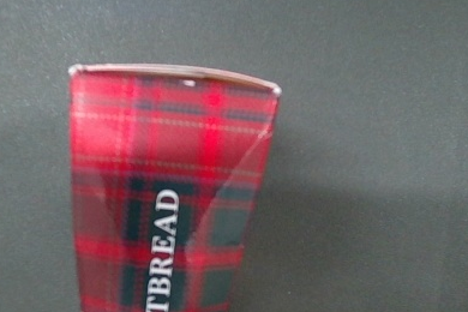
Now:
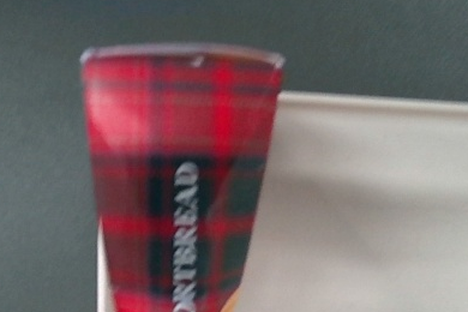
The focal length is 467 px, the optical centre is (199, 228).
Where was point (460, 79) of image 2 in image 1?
out of view
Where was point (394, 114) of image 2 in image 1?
out of view
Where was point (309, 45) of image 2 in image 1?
out of view
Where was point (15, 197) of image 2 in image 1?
out of view
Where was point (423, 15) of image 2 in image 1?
out of view
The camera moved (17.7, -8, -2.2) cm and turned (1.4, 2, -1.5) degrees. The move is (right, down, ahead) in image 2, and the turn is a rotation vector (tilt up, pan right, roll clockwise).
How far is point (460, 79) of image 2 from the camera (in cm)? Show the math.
Same point in image 1: out of view, so can't triangulate
Estimated depth ≈ 21.5 cm
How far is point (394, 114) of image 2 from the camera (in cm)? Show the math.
Same point in image 1: out of view, so can't triangulate
Estimated depth ≈ 21.5 cm
